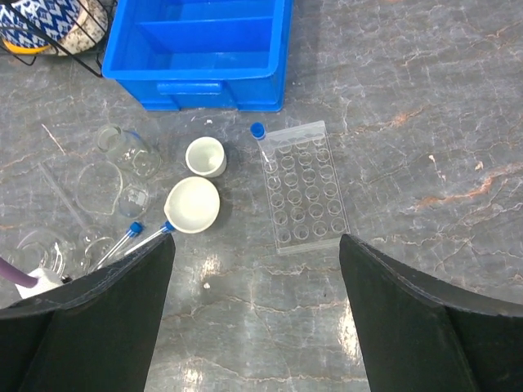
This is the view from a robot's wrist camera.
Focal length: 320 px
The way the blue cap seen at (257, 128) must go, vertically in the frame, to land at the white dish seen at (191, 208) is down.
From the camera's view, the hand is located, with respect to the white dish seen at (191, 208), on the right.
